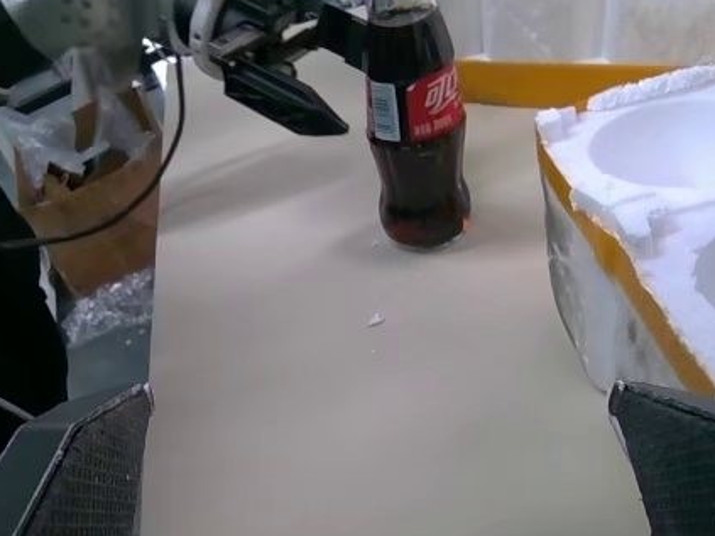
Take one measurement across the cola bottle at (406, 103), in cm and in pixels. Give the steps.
Physical span ≈ 5.0 cm
Opposite edges: (367, 106), (460, 100)
Apparent span = √((460 - 367)² + (106 - 100)²) = 93 px
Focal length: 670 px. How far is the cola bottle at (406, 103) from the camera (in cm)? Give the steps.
Distance = focal length × physical span / apparent span = 670 × 5.0 / 93 = 36.0 cm
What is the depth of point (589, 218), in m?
0.254
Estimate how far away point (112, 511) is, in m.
0.080
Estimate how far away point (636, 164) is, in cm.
29.0
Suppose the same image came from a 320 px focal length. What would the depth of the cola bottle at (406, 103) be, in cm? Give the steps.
Distance = focal length × physical span / apparent span = 320 × 5.0 / 93 = 17.2 cm
